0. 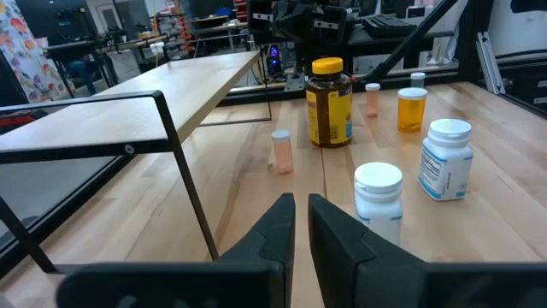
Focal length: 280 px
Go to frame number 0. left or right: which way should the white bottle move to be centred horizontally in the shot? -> Left
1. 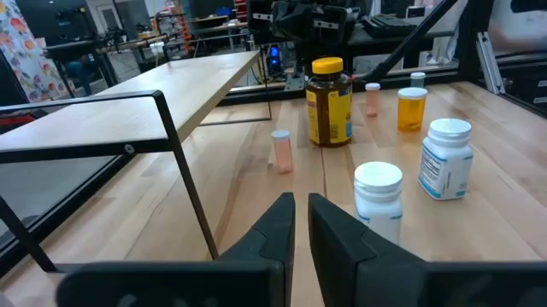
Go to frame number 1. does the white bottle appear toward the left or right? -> Right
